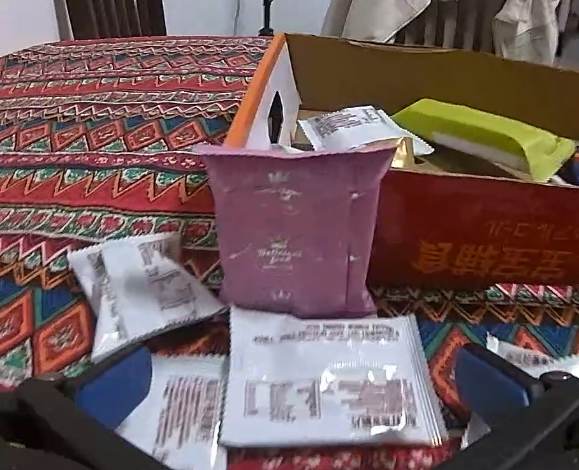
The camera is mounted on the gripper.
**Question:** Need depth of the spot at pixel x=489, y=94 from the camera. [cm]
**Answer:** 38.9 cm

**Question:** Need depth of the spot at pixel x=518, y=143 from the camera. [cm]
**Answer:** 29.0 cm

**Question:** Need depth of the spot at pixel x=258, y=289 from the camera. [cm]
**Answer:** 20.6 cm

